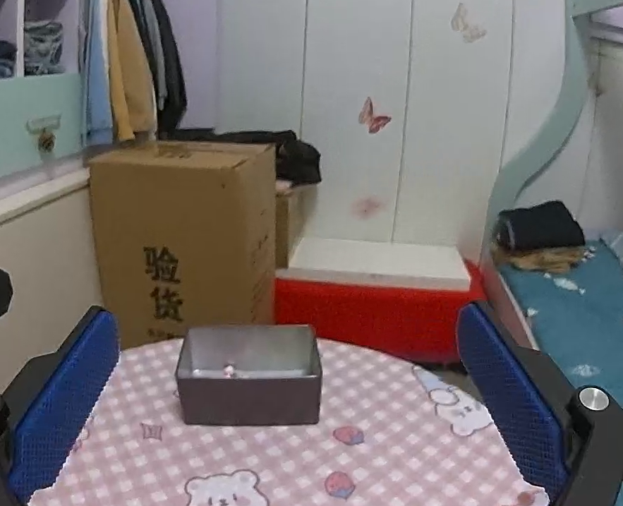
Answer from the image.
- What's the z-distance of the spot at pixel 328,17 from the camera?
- 1.46 metres
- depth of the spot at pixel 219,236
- 1.04 metres
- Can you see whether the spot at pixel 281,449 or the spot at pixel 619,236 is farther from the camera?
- the spot at pixel 619,236
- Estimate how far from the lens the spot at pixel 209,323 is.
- 1.16 metres
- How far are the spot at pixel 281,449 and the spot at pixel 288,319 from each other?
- 1.13 metres
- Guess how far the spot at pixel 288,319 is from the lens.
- 1.53 metres
